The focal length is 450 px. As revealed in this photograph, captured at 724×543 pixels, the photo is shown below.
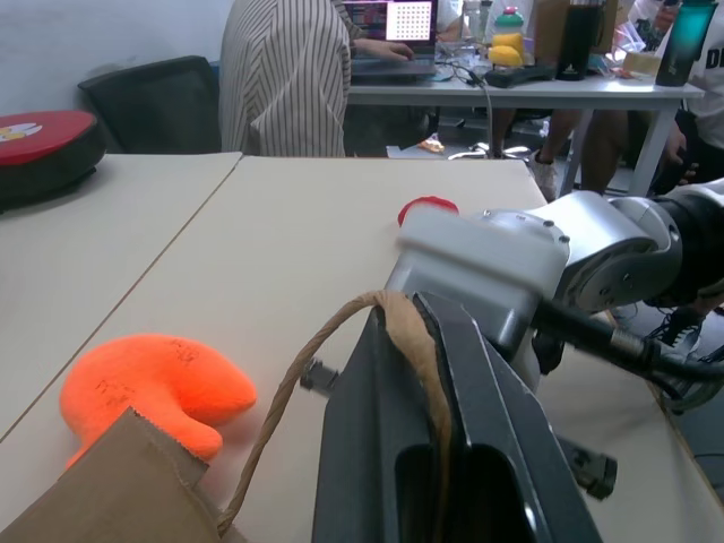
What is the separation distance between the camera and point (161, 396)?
0.833 feet

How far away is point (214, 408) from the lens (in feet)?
0.85

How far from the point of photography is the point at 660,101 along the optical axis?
3.401 feet

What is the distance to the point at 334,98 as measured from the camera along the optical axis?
96.9cm

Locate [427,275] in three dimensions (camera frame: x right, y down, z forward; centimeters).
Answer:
(2.0, 0.1, 13.6)

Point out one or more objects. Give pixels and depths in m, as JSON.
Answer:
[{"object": "person", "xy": [289, 72], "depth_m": 0.929}]

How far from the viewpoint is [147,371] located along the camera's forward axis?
0.26 m

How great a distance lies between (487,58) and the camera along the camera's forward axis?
1346 millimetres

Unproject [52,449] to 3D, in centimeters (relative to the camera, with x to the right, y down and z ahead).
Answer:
(-18.7, 10.8, 26.9)

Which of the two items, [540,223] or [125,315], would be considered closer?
[540,223]

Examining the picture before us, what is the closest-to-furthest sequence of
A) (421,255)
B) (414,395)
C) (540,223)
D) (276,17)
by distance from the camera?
(414,395) < (421,255) < (540,223) < (276,17)

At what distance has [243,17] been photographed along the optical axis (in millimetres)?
918

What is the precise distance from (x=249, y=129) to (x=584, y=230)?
86.2cm

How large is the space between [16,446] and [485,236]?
0.31 metres

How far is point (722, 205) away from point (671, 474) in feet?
0.50

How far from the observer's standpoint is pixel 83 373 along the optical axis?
26.2 centimetres

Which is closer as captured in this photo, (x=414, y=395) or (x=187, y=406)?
(x=414, y=395)

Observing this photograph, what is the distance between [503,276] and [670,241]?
148mm
